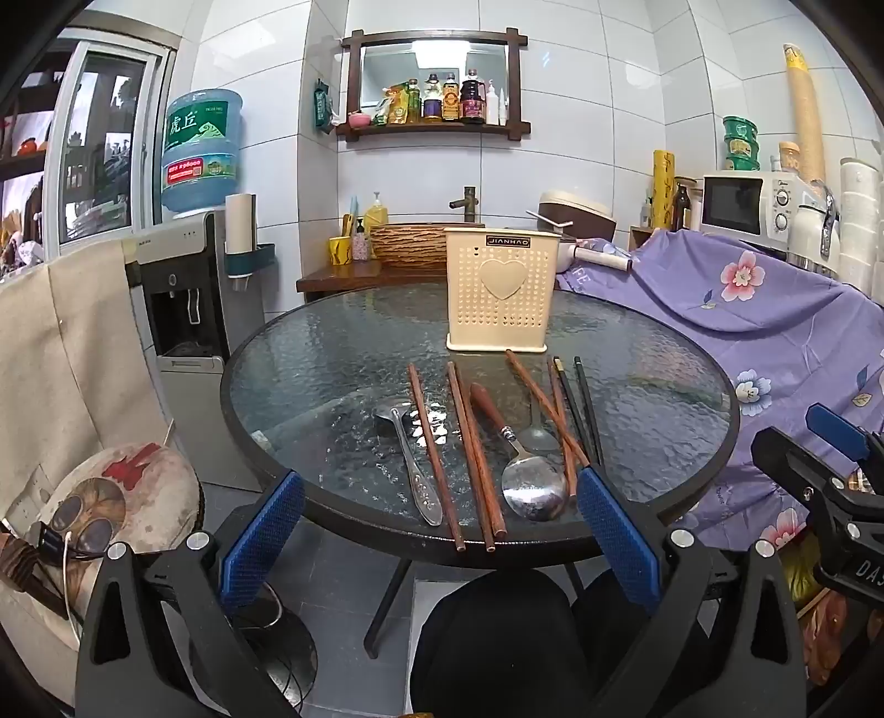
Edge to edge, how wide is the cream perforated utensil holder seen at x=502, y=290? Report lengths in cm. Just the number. 13.1
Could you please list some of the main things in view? Round glass table, chopsticks, spoons, cream utensil holder, water dispenser, microwave, mirror
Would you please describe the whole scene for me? A round glass table with a dark rim stands in a white-tiled room, with chopsticks, spoons and a cream perforated holder on it. A water dispenser is on the left, and a purple floral cloth hangs below a white microwave on the right. Behind the table, a wood-framed mirror with a shelf of bottles hangs above a basin, and black gripper jaws with blue pads reach in from the bottom.
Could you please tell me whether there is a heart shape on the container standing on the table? Yes, there is.
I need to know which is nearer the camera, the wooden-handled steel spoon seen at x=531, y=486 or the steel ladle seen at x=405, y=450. wooden-handled steel spoon
